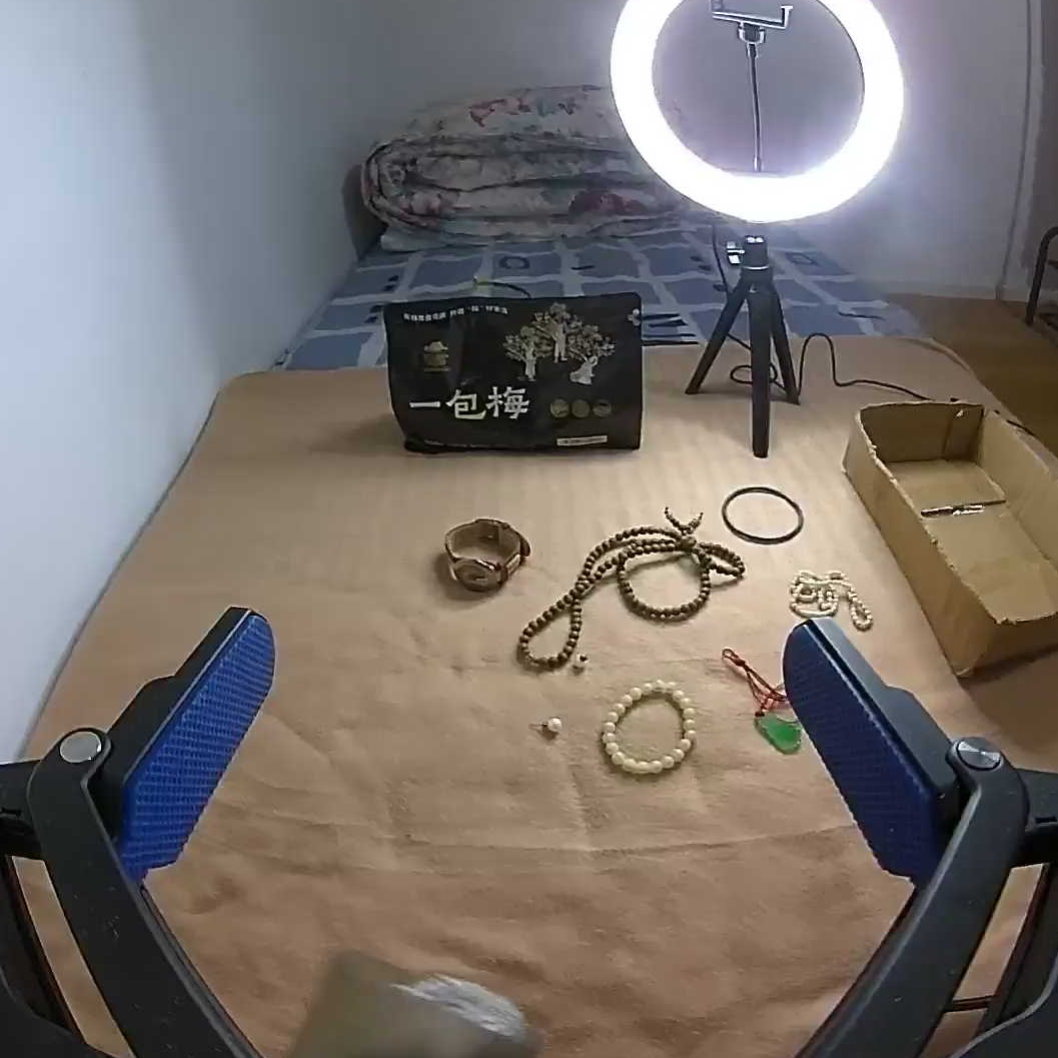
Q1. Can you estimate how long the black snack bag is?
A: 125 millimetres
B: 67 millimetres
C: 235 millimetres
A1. C: 235 millimetres

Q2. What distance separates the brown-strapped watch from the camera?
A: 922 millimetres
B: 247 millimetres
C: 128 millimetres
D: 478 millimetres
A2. D: 478 millimetres

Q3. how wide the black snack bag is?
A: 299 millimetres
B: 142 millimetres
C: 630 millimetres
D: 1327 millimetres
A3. B: 142 millimetres

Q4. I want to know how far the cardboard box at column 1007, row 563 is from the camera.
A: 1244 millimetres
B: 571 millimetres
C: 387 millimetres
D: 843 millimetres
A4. C: 387 millimetres

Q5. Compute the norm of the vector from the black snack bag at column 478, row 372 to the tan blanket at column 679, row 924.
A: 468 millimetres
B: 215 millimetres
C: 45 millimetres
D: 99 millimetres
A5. A: 468 millimetres

